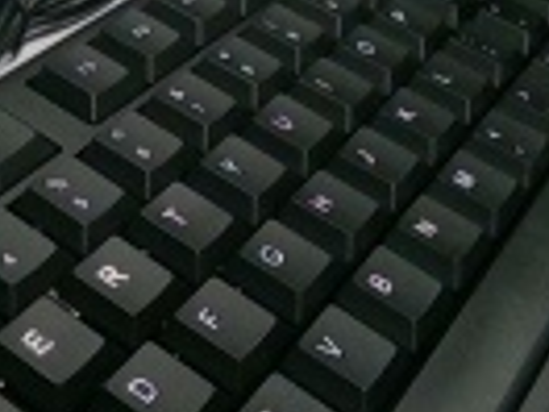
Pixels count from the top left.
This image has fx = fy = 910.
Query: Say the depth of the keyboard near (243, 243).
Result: About 18 centimetres.
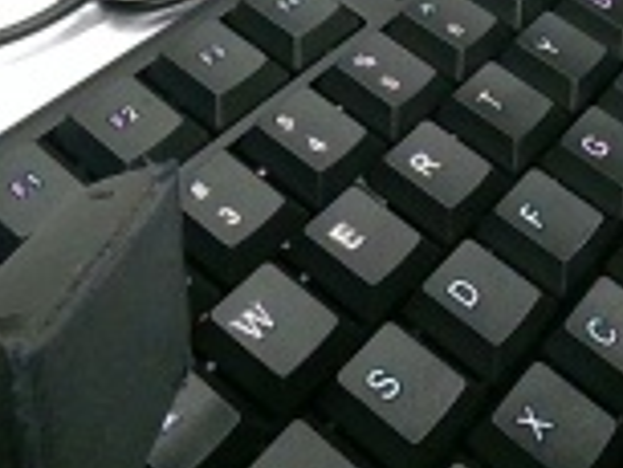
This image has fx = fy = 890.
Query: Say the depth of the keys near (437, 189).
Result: About 14 centimetres.
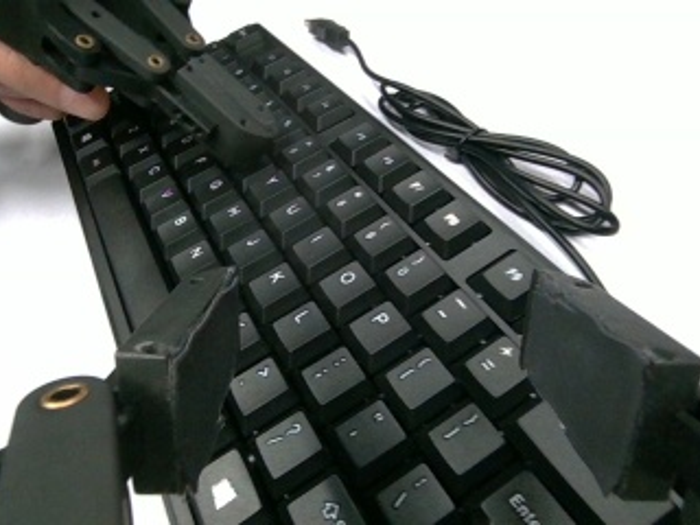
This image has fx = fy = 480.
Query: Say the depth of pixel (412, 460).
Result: About 12 centimetres.
